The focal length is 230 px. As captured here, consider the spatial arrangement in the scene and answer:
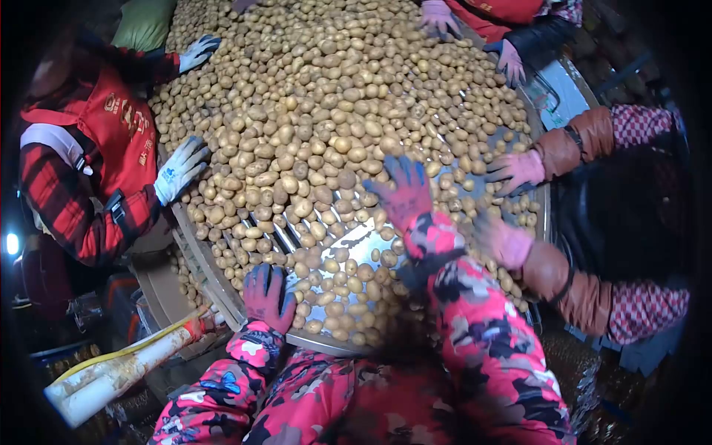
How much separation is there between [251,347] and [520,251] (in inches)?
22.31

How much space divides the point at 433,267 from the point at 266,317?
0.318m

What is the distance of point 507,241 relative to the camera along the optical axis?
1.312 feet

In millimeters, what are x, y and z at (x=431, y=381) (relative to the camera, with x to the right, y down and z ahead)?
(113, 219, 252)

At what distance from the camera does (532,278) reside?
0.343 metres

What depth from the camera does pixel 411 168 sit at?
0.420 meters

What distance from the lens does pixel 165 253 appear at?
649 millimetres

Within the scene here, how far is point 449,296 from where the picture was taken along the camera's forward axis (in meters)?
0.290

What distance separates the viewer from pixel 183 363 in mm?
534

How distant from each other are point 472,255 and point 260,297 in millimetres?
438

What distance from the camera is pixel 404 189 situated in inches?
16.25

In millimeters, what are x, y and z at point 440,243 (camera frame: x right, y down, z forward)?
(142, 29, 339)

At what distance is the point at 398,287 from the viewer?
43.6 cm

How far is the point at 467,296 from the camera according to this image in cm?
26.5

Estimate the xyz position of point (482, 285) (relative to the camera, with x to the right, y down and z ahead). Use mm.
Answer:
(175, 79, 260)

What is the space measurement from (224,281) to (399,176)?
0.439 meters

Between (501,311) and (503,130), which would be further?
(503,130)

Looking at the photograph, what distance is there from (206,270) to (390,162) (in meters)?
0.456

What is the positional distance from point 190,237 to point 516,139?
0.865 metres
